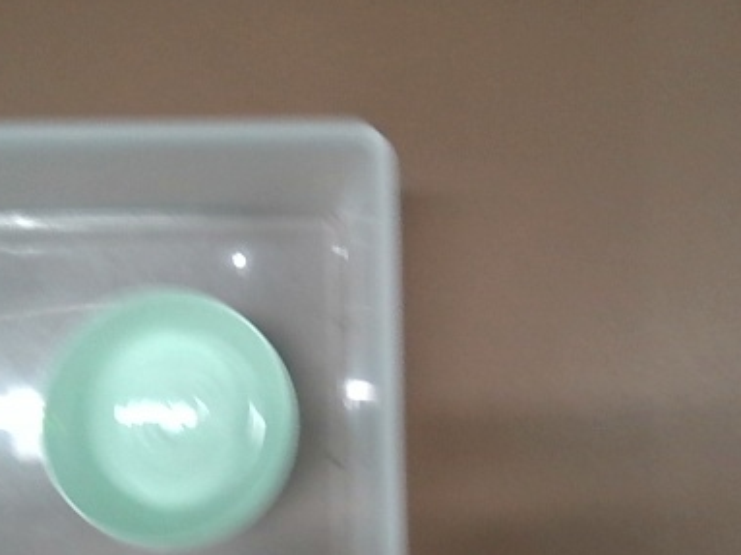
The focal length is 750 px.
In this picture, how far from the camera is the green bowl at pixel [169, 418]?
About 394 millimetres from the camera.
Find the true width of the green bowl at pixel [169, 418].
Approximately 122 millimetres.
